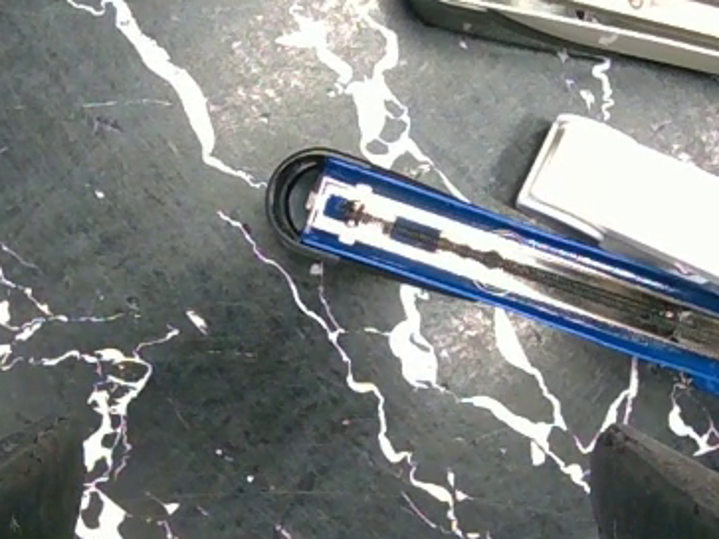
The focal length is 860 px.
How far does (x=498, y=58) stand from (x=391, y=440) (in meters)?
0.115

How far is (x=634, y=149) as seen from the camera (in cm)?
21.8

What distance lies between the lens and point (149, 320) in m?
0.244

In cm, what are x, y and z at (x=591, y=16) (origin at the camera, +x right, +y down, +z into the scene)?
(6.0, -6.6, 23.0)

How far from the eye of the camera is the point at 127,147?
0.784ft

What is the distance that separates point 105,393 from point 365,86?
11.5 cm

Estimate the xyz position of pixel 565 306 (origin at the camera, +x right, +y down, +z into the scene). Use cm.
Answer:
(5.6, 1.0, 23.5)

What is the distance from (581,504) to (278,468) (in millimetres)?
95

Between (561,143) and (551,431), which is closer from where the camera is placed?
(561,143)

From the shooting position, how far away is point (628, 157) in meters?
0.217

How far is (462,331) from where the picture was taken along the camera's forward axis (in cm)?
25.3

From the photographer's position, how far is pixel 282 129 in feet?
0.797

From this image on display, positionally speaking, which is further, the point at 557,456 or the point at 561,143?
the point at 557,456

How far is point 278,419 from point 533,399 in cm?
7.7

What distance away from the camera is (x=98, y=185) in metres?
0.239

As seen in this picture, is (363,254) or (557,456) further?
(557,456)

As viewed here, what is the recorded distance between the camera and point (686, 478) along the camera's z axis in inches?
4.38

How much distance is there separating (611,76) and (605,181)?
47mm

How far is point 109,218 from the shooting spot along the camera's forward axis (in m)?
0.240

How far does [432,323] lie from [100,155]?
10.5 centimetres

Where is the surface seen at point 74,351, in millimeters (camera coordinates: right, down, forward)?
(-82, 24, 243)
